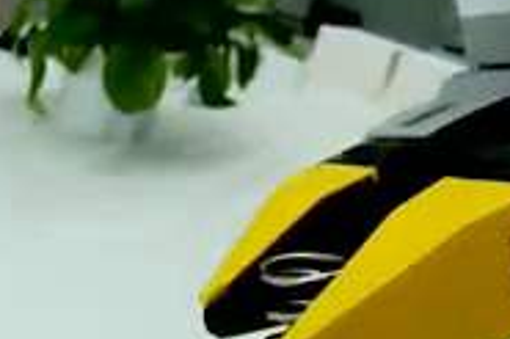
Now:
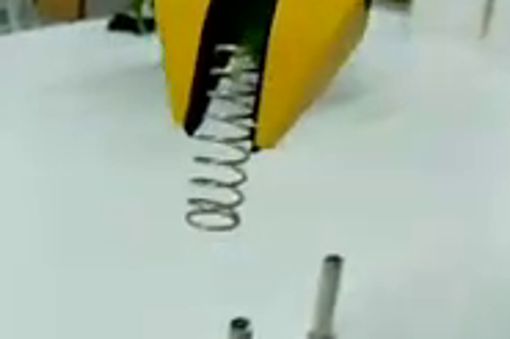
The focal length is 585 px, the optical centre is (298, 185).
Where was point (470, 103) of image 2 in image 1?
hidden
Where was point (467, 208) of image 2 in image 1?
hidden
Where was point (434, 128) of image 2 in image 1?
hidden
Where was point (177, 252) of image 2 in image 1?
out of view
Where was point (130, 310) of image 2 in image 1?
out of view
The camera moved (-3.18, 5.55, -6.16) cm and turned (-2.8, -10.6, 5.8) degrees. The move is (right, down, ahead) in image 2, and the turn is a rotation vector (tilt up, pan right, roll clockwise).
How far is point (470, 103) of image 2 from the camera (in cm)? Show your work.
Same point in image 1: hidden, so can't triangulate
Depth ≈ 92.8 cm
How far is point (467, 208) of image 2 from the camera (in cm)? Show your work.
Same point in image 1: hidden, so can't triangulate
Depth ≈ 55.3 cm
